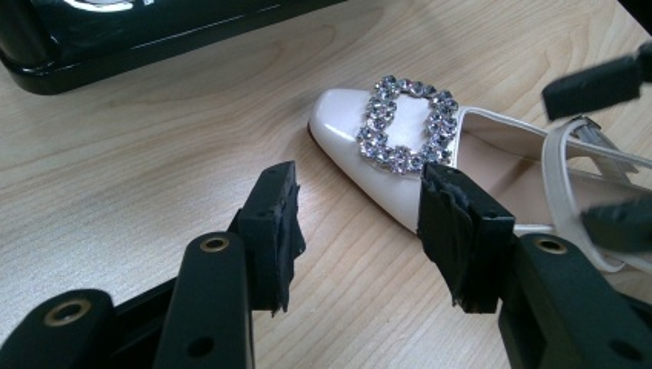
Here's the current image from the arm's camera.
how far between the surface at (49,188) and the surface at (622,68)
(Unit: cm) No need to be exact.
27 cm

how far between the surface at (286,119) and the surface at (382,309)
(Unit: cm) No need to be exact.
11 cm

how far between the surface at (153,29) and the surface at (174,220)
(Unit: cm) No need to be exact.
10 cm

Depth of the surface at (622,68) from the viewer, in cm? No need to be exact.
17 cm

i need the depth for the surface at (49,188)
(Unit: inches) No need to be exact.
5 in

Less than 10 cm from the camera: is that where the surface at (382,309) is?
no

